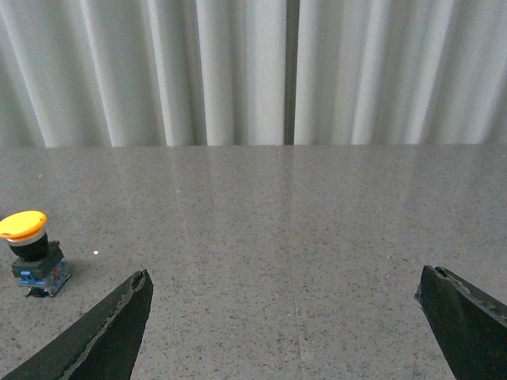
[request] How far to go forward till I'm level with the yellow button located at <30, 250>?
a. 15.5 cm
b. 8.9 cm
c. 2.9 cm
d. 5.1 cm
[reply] a
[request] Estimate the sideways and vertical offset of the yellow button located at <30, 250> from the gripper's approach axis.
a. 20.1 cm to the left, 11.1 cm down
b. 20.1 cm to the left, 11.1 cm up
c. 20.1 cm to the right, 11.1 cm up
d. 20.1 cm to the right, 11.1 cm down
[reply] a
